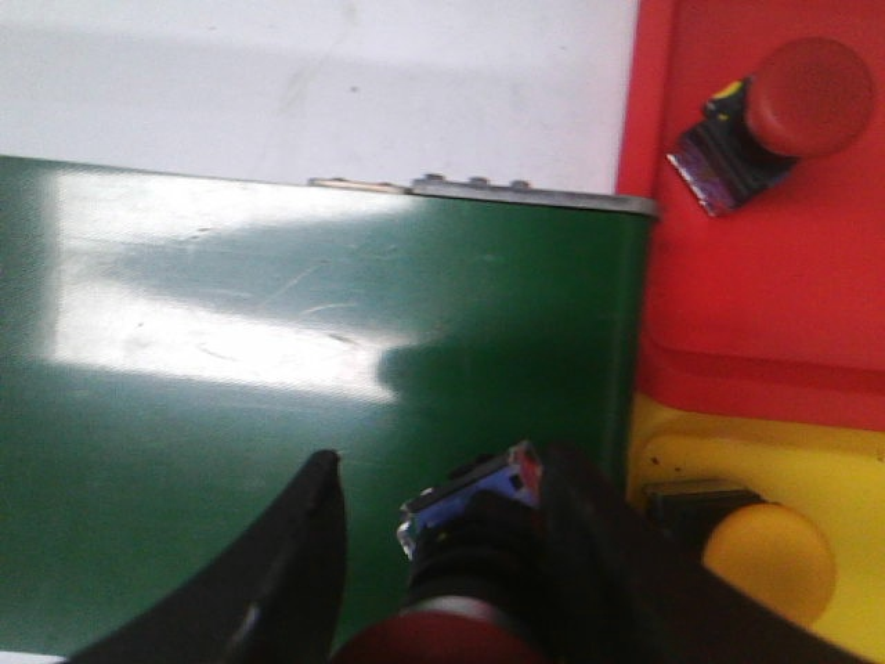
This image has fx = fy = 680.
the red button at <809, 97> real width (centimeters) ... 3.7
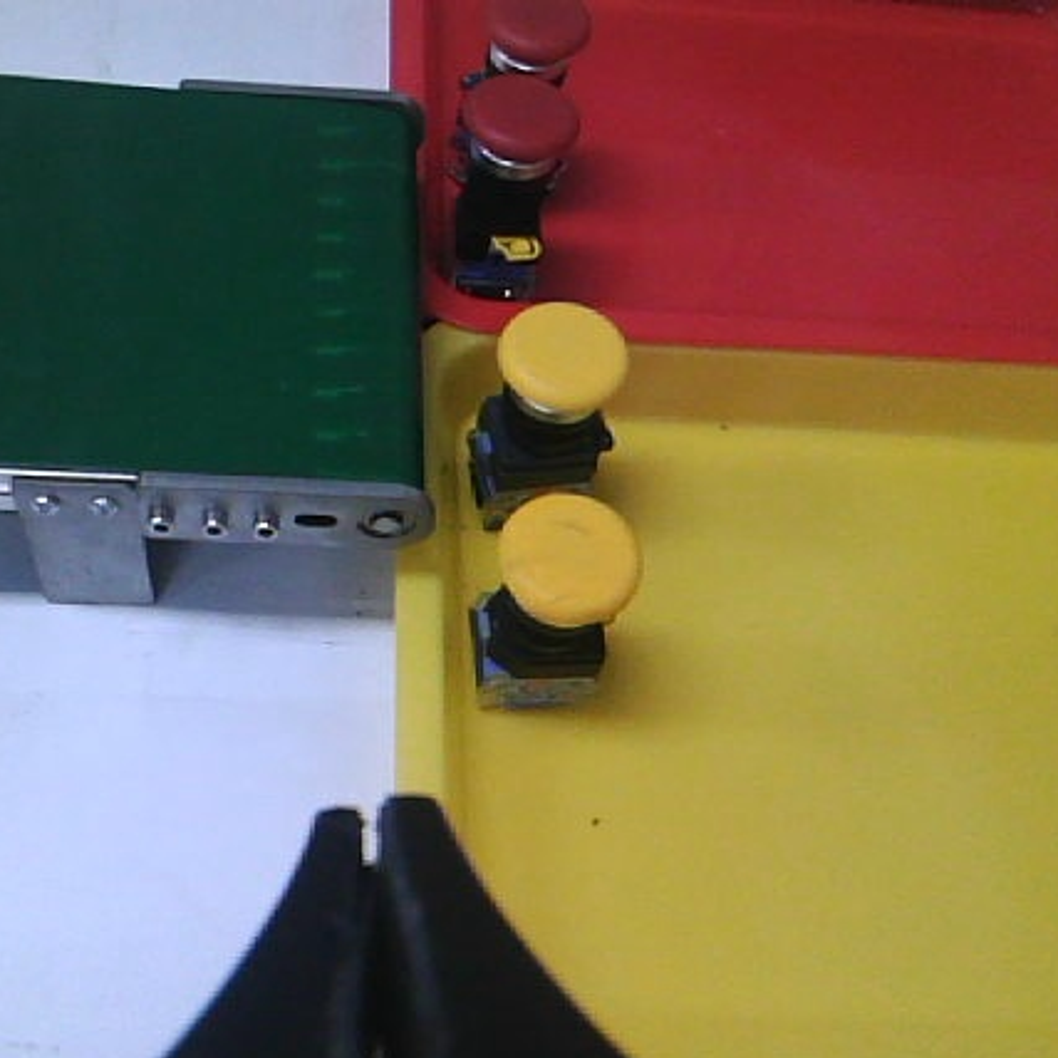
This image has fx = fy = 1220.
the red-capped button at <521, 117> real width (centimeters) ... 3.7
